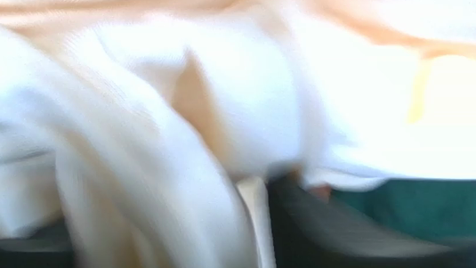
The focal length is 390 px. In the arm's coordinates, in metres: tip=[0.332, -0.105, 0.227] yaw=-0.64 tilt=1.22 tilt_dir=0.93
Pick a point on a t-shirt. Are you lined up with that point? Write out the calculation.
T-shirt: at (165, 189)
Going straight down, the gripper lands at: (209, 159)
Error right in the image ≈ -0.011 m
Error up in the image ≈ -0.018 m
Image right, in the arm's axes = (cos(yaw), sin(yaw)) = (cos(-0.64), sin(-0.64)) = (0.802, -0.597)
Image up, in the arm's axes = (-sin(yaw), cos(yaw)) = (0.597, 0.802)
Move = error right · image right + error up · image up = -0.011 · (0.802, -0.597) + (-0.018) · (0.597, 0.802) = (-0.020, -0.008) m
Goal = tip + move = (0.332, -0.105) + (-0.020, -0.008) = (0.312, -0.113) m
Distance to move = √((-0.020)² + (-0.008)²) = 0.022 m
Lined up (within 0.02 m)? 0.022 ≥ 0.02, so no
